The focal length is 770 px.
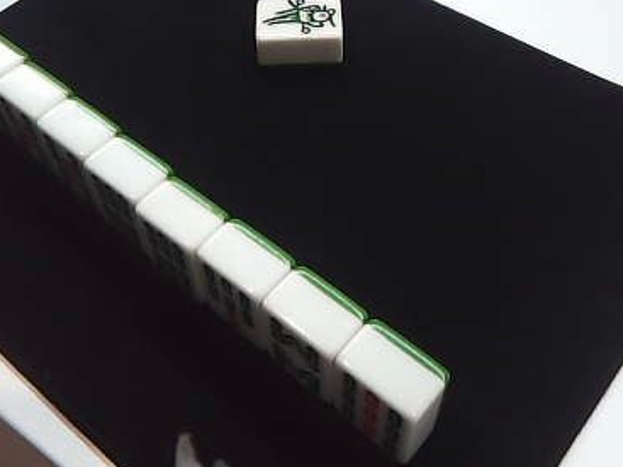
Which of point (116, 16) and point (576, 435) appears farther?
point (116, 16)

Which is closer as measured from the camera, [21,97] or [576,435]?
[576,435]

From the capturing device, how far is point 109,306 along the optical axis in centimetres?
32.0

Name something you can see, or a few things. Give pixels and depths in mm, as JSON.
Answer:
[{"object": "hand cards", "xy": [185, 236], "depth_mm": 287}, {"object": "black mat", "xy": [540, 211], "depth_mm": 344}, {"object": "mahjong tile", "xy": [301, 28], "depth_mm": 383}]

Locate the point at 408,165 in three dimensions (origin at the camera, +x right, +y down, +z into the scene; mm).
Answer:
(45, -32, 359)

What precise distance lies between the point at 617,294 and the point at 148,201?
7.54 inches

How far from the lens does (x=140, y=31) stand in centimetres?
41.4

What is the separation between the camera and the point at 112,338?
312 millimetres

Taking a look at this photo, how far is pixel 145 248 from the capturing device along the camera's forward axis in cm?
32.1

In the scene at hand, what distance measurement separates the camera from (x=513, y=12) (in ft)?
1.387

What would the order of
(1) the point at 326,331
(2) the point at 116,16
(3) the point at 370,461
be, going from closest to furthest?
1. (1) the point at 326,331
2. (3) the point at 370,461
3. (2) the point at 116,16

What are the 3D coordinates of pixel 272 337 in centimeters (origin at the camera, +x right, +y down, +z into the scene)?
(-1.4, 3.8, 28.4)

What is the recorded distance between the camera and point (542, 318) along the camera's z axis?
315mm

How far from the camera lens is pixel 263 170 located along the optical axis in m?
0.358

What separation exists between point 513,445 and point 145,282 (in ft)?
0.516

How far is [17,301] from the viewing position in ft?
1.058

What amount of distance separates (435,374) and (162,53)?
23.7cm

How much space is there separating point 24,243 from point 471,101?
0.222 meters
